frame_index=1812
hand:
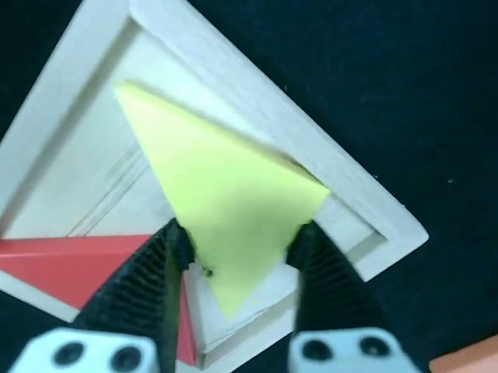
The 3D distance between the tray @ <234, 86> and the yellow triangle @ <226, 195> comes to three centimetres.
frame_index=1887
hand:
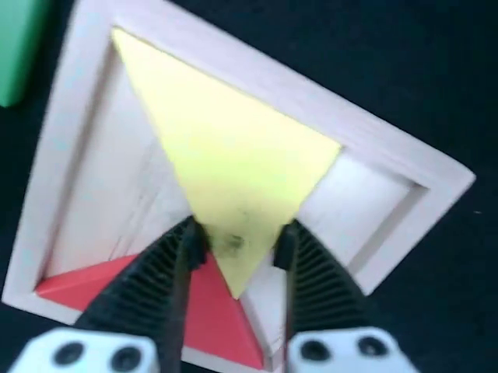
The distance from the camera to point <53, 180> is twelve centimetres.
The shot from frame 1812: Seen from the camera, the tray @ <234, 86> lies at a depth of nine centimetres.
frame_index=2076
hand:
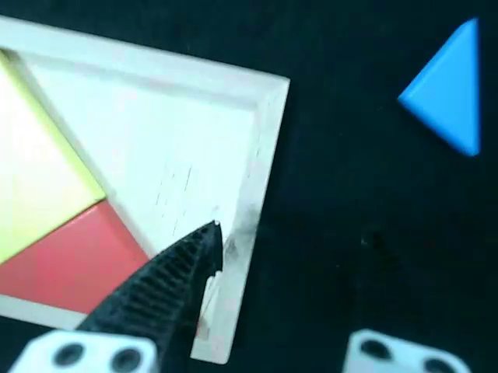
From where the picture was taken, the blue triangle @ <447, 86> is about fourteen centimetres away.
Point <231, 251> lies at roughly sixteen centimetres from the camera.
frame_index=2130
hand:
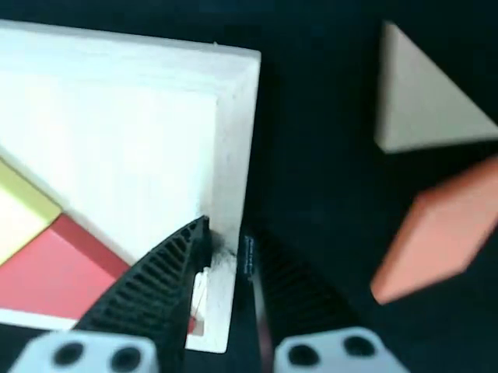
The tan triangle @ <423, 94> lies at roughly ten centimetres from the camera.
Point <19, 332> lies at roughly eighteen centimetres from the camera.
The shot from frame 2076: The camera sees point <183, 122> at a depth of fourteen centimetres.
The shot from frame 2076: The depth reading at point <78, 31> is fourteen centimetres.
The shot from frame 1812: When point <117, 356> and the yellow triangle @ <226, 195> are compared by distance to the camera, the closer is point <117, 356>.
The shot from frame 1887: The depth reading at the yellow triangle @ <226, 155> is twelve centimetres.
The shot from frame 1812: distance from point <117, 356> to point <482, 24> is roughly eleven centimetres
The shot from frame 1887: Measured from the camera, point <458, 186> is twelve centimetres away.
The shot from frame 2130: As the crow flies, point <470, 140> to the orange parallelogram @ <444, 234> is three centimetres.
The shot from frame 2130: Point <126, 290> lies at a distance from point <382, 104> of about nine centimetres.
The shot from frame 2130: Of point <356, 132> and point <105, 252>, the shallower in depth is point <356, 132>.
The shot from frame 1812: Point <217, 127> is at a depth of ten centimetres.
